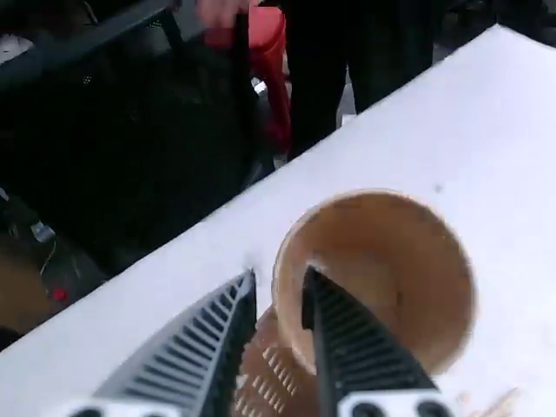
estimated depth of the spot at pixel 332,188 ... 46 cm
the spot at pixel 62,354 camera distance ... 40 cm
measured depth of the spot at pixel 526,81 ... 50 cm
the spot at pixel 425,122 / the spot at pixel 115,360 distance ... 44 cm
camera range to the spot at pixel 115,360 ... 39 cm
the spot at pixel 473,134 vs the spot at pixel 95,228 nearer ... The spot at pixel 473,134
